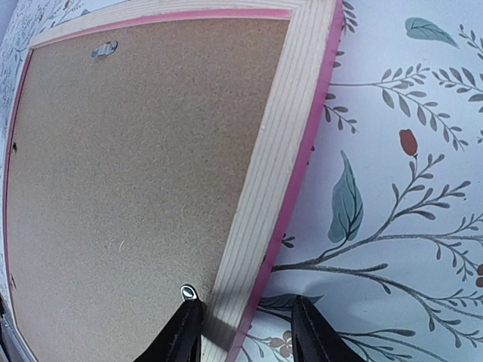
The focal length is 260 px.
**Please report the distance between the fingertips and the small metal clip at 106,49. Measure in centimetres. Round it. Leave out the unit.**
18

